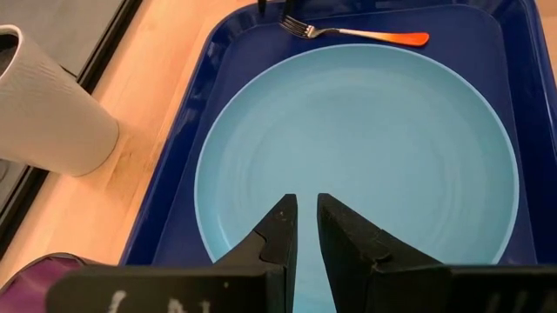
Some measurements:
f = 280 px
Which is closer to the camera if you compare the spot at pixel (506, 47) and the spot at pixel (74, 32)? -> The nearer one is the spot at pixel (506, 47).
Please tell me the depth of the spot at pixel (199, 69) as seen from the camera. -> Roughly 33.8 cm from the viewpoint.
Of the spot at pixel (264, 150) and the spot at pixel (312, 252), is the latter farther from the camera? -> No.
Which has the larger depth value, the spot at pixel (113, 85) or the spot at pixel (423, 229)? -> The spot at pixel (113, 85) lies farther out.
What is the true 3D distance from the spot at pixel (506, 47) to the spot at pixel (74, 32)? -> My estimate is 62.7 cm.
